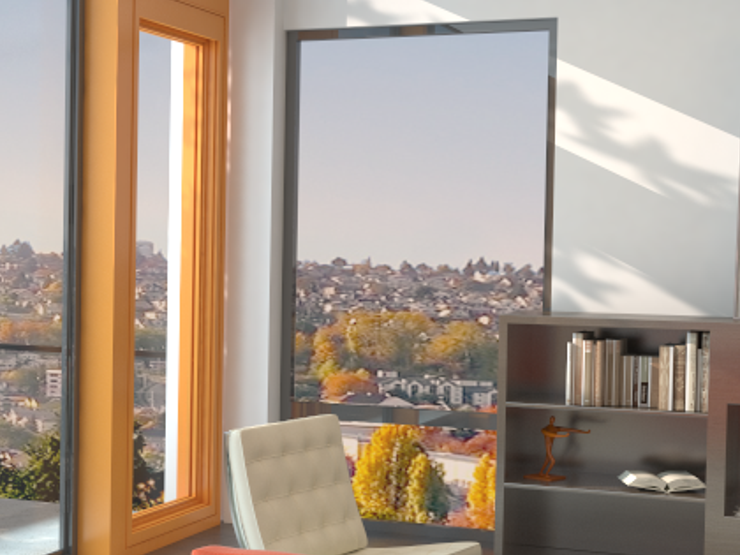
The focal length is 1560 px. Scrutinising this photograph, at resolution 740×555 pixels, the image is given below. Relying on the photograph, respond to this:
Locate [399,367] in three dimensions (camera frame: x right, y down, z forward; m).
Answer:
(0.14, 0.46, 8.06)

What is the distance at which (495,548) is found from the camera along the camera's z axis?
23.4 ft

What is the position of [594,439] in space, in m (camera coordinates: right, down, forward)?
(1.04, 0.76, 7.53)

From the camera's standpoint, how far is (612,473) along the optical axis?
296 inches

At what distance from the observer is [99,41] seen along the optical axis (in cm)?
687

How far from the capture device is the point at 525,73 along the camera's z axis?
7.84 m

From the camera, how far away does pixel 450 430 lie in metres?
7.98

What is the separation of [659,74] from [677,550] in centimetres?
221

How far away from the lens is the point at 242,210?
26.5 feet

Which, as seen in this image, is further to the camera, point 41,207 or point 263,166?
point 263,166

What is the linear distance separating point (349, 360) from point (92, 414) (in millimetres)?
1681

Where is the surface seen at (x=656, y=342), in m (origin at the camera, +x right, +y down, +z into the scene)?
(1.30, 0.30, 7.44)

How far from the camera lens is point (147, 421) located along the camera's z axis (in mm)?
7461

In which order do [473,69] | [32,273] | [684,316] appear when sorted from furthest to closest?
[473,69] > [684,316] > [32,273]

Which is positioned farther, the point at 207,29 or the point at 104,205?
the point at 207,29

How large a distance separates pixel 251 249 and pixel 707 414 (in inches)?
97.3

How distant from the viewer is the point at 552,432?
23.9 ft

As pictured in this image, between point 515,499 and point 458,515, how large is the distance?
68cm

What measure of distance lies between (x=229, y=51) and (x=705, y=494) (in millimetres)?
3263

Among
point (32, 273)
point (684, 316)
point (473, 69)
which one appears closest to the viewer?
point (32, 273)

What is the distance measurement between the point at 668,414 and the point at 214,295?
2.37 metres

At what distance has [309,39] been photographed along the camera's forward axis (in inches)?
321
